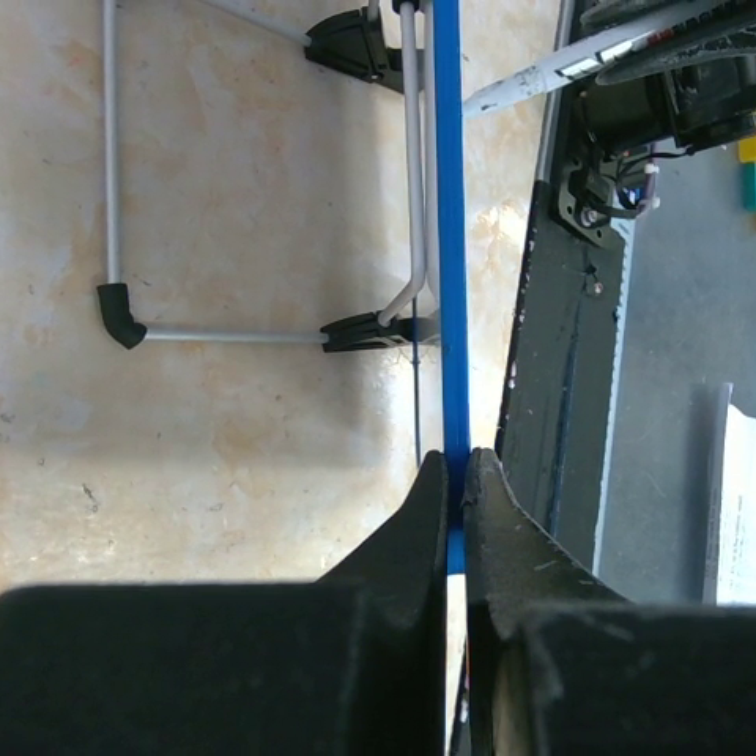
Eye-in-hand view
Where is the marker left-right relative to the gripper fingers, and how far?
3.5 cm right
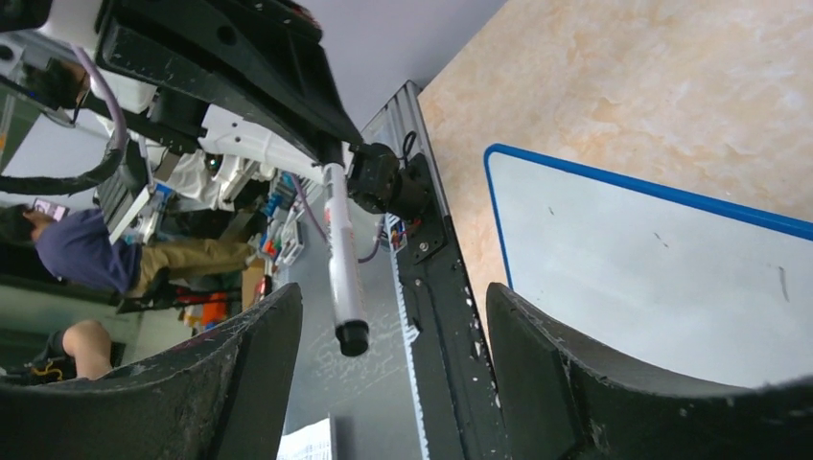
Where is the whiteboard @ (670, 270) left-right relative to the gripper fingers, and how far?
15.3 cm right
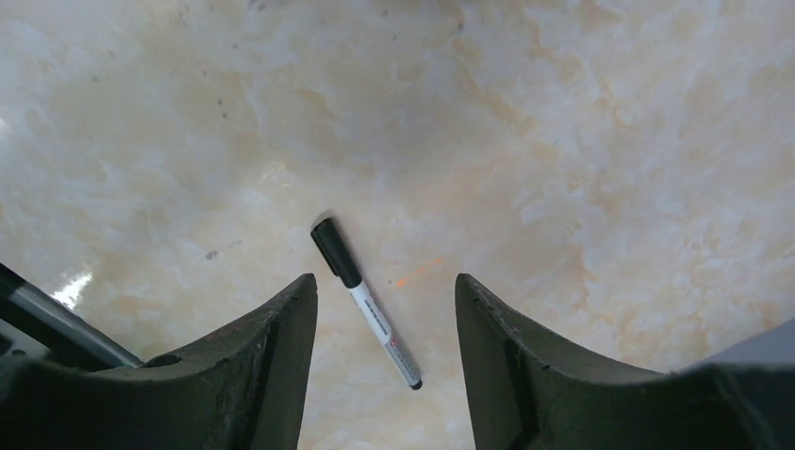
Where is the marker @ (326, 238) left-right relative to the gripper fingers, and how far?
3.3 cm left
